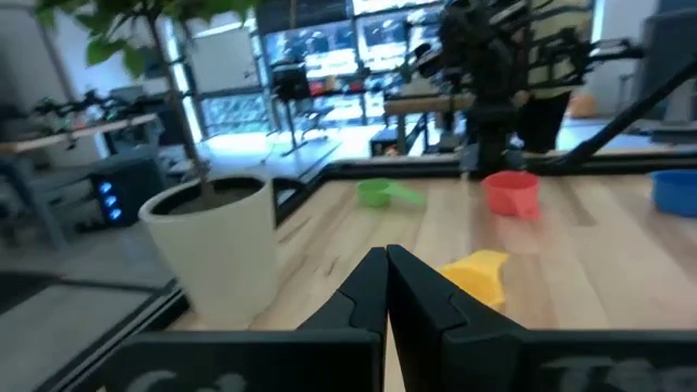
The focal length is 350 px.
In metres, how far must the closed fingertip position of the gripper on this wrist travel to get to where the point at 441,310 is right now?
0.045

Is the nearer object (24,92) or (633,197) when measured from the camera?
(633,197)

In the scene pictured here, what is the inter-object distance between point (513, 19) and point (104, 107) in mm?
3789

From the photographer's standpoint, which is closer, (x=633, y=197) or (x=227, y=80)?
(x=633, y=197)

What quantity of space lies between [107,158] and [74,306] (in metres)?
1.875

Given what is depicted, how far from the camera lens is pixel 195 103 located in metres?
4.832

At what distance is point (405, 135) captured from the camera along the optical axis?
2539 mm

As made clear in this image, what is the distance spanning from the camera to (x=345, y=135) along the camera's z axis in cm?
418.9

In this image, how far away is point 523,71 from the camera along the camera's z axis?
59.0 cm

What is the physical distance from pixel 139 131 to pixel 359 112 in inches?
94.27

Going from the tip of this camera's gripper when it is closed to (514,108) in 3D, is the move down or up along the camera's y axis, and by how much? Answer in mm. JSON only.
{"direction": "up", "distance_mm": 186}

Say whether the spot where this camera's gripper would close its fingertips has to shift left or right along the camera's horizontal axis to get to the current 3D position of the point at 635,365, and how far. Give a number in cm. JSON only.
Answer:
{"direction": "right", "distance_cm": 1.9}

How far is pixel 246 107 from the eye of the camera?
4.676 m

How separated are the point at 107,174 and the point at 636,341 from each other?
3.867 meters

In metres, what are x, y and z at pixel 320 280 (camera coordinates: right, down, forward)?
(-0.039, 0.103, 0.446)

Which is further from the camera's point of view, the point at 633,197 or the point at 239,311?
the point at 633,197

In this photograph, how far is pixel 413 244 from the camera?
51.0cm

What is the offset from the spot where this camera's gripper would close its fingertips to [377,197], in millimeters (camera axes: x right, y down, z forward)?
(37, -21, 542)

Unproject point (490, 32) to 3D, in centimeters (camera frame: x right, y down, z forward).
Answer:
(20.8, -24.9, 52.5)

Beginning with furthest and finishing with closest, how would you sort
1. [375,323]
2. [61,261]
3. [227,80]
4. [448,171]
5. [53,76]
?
[227,80], [53,76], [61,261], [448,171], [375,323]

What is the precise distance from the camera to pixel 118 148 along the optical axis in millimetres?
3661

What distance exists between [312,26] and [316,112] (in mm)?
996

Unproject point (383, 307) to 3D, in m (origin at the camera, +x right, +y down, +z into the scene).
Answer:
(0.006, 0.021, 0.067)

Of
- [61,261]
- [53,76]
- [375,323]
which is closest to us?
[375,323]

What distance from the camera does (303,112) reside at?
4255 millimetres

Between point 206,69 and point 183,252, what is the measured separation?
499.5 centimetres

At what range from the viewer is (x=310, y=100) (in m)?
4.056
